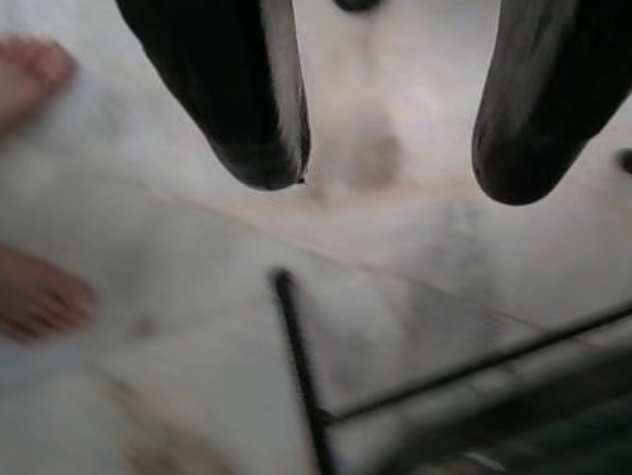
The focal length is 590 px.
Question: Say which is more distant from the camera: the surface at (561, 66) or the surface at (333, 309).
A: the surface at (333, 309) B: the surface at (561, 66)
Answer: A

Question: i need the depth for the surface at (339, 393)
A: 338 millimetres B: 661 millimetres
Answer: B

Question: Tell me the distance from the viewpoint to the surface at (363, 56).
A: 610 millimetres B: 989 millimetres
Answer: A

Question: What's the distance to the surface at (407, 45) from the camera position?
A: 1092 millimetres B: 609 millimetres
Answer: B

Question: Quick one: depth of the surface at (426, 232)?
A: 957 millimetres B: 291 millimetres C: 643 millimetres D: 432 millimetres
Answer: C

